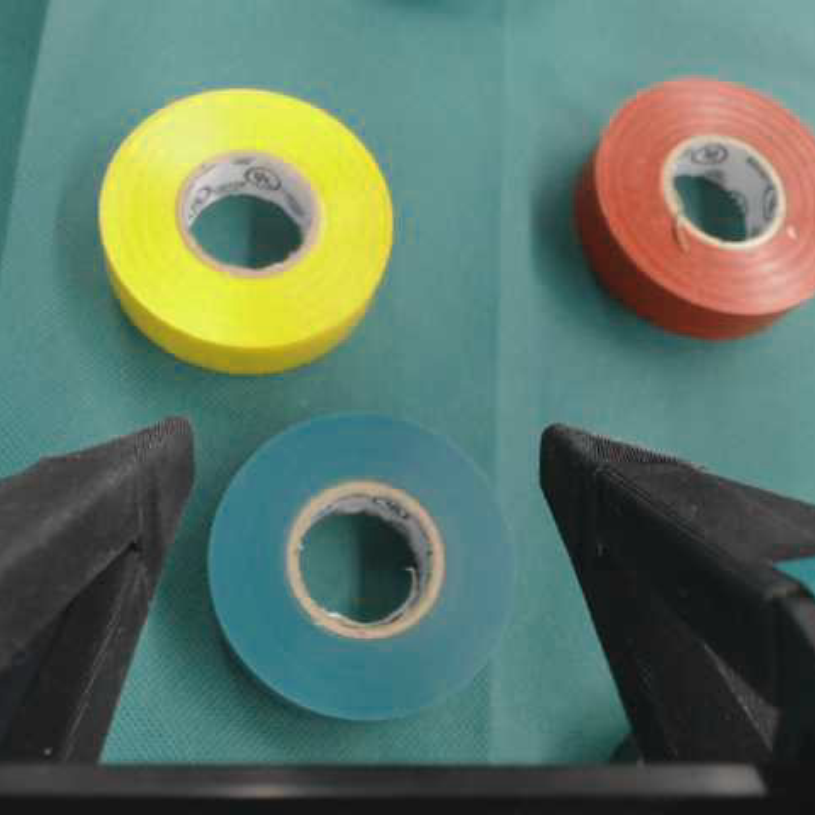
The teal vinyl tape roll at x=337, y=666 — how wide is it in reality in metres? 0.070 m
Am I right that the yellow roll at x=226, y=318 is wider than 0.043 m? yes
